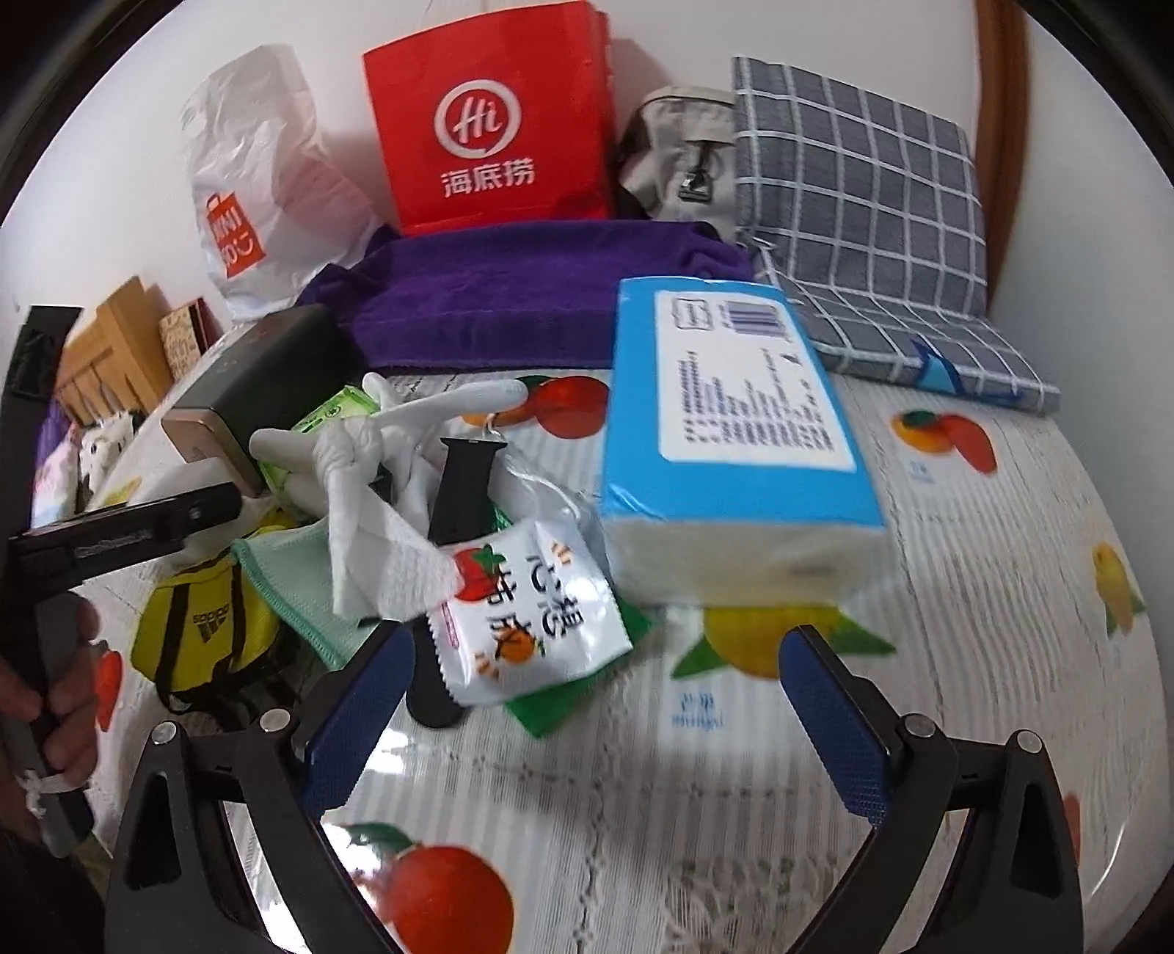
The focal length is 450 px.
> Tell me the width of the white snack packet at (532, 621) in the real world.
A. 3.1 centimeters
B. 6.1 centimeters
B
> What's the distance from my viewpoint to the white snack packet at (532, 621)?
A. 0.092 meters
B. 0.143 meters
B
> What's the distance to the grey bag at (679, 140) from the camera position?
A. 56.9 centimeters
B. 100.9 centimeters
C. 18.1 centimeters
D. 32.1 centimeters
D
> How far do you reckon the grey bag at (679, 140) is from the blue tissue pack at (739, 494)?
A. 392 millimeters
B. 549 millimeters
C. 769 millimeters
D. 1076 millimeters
A
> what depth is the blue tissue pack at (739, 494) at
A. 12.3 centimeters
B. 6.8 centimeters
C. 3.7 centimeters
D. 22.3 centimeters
A
